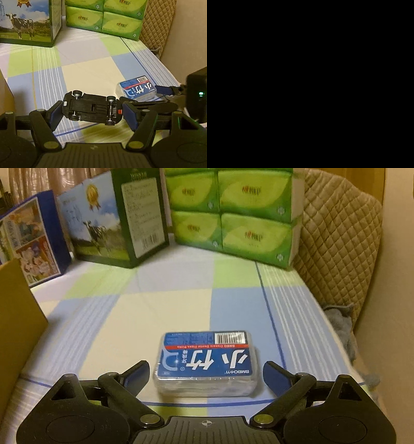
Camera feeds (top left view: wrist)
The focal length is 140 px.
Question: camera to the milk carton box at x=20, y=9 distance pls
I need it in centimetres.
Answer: 30cm

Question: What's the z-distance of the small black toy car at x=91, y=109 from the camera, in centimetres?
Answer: 15cm

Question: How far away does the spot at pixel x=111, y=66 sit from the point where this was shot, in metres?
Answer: 0.39m

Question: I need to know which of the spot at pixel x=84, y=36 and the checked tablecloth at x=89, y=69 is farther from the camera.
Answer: the spot at pixel x=84, y=36

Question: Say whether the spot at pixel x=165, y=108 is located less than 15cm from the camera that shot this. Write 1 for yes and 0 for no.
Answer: 0

